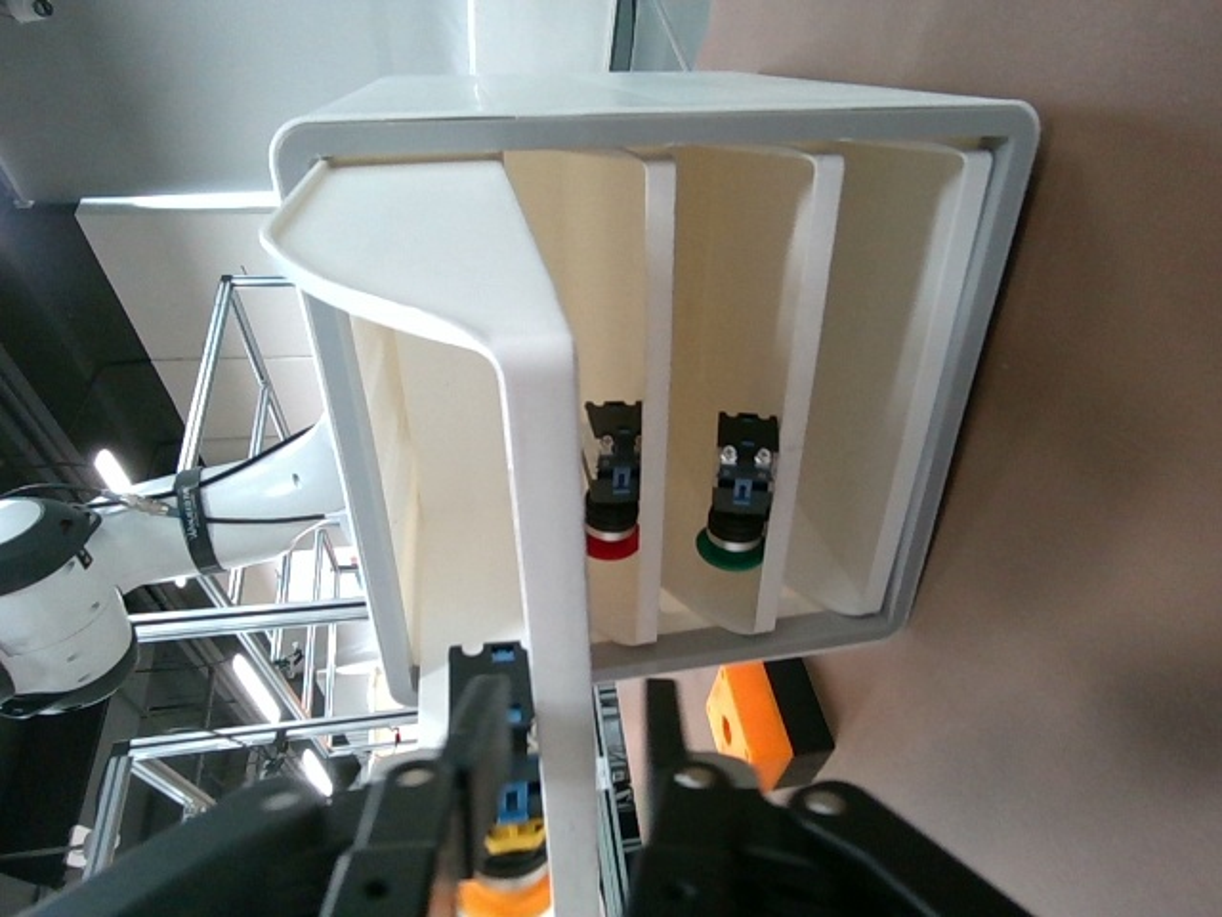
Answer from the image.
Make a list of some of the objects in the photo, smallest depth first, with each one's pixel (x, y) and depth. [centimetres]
1. white plastic bin: [474, 260], 16.3 cm
2. orange and black box: [770, 717], 54.1 cm

